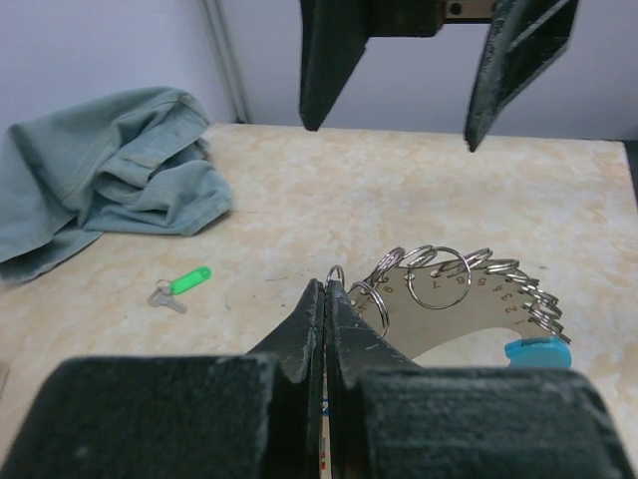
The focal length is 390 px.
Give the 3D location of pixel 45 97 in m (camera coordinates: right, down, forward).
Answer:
(-0.372, -0.191, 0.514)

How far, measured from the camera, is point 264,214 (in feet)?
1.675

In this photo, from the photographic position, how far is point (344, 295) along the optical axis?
0.126 m

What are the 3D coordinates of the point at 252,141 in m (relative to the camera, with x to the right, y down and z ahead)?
(-0.130, -0.180, 0.708)

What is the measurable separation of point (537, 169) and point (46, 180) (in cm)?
62.9

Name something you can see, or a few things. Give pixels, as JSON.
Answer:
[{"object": "keyring", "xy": [454, 294]}]

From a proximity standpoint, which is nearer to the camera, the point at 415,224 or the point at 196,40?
the point at 415,224

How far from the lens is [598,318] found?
314 mm

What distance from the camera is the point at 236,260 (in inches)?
17.40

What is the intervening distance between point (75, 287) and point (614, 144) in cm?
70.7

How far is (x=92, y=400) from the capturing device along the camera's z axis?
3.2cm

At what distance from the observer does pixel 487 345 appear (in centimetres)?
31.0

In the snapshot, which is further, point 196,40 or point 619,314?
point 196,40

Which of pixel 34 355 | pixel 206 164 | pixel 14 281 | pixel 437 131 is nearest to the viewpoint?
pixel 34 355

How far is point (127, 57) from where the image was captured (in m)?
0.609

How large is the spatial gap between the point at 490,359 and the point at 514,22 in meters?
0.243

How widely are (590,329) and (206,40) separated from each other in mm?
775

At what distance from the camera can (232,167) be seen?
63.5 centimetres
